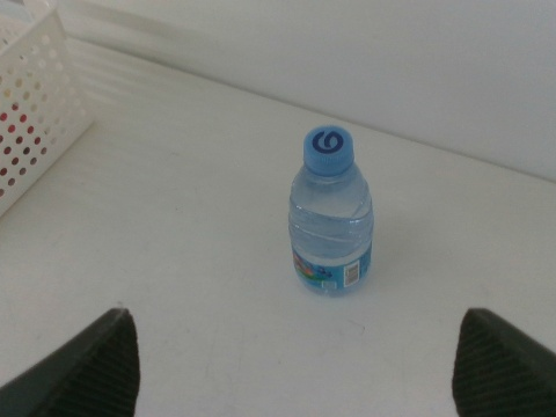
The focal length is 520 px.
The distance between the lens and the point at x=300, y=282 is 453 mm.
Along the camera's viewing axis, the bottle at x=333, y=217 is 354 mm out.
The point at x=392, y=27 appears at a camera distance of 463 mm.
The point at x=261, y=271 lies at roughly 462 mm from the camera.
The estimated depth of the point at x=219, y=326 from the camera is 433 mm.
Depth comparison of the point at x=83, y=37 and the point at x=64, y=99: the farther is the point at x=83, y=37.
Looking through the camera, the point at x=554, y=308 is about 424 mm away.
